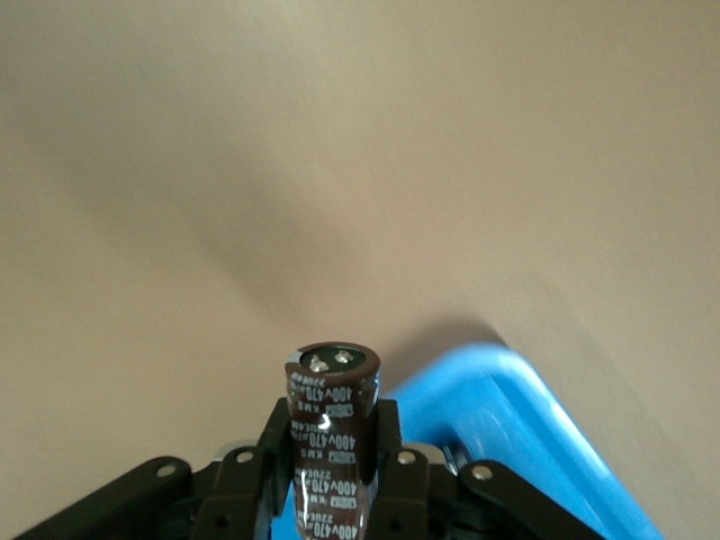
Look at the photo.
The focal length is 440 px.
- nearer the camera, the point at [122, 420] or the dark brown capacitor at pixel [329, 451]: dark brown capacitor at pixel [329, 451]
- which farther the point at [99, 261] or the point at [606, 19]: point at [99, 261]
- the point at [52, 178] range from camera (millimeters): 274
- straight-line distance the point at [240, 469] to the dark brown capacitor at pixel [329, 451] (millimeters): 26
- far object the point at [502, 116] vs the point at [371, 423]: point at [502, 116]
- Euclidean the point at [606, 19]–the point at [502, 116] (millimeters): 77
